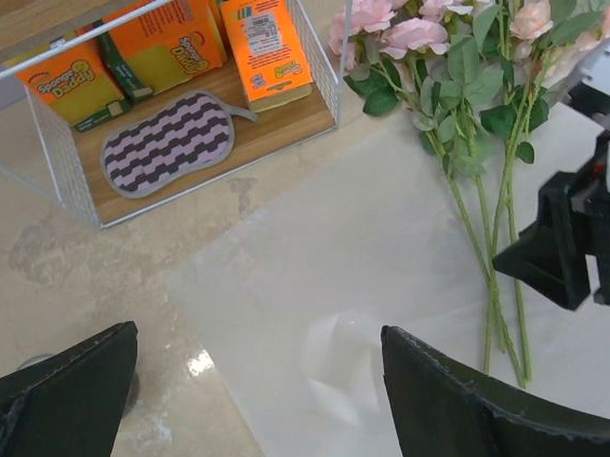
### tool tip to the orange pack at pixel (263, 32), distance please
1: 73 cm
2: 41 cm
2

